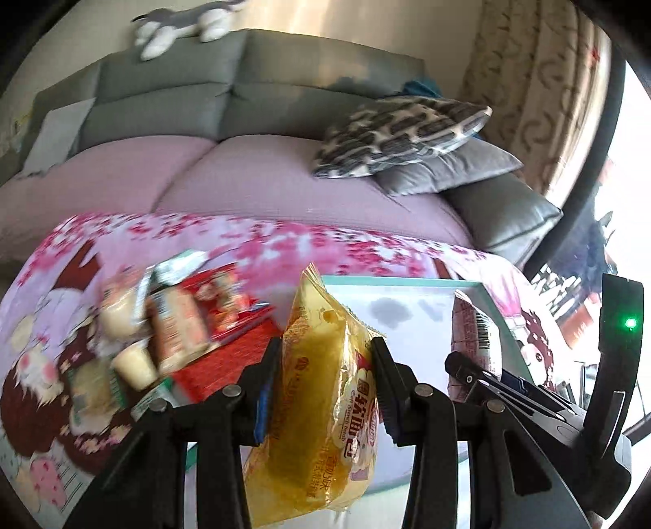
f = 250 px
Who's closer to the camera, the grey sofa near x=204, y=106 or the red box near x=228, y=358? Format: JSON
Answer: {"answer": "red box"}
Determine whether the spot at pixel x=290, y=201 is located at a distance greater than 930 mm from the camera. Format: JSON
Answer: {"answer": false}
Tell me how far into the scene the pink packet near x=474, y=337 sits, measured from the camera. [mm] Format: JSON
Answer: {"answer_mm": 164}
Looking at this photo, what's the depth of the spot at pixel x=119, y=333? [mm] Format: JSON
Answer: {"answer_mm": 185}
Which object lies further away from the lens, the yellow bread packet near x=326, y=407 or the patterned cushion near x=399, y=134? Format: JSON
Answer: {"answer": "patterned cushion"}
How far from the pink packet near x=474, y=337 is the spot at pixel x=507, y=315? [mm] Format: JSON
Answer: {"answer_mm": 282}
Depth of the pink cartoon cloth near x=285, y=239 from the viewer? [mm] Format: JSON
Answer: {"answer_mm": 364}
